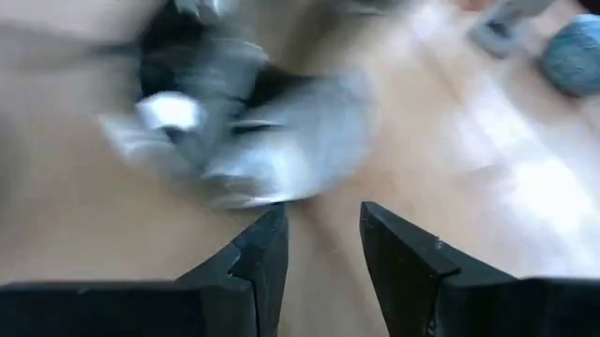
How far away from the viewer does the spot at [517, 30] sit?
Depth: 23.4 centimeters.
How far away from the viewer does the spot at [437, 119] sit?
Depth: 18.3 centimeters.
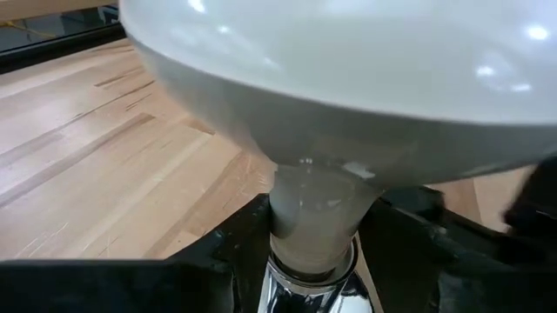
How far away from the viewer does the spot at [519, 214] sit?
Depth: 13.6 centimeters.
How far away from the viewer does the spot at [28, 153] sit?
Depth: 23.4 centimeters.
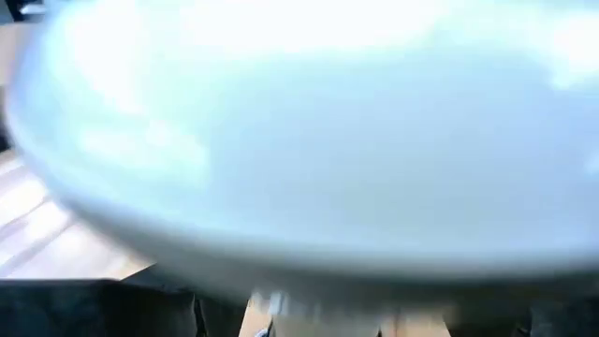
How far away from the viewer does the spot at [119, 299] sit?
Depth: 4.0 centimeters.
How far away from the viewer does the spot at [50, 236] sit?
Depth: 24.6 centimeters.
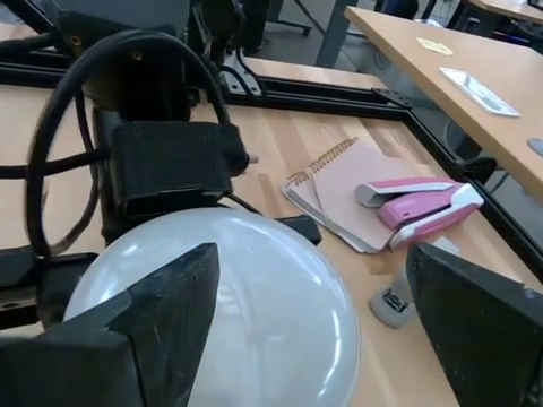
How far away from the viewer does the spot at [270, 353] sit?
Depth: 12.0 centimeters.
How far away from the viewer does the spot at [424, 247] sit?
Depth: 10.1 centimeters.
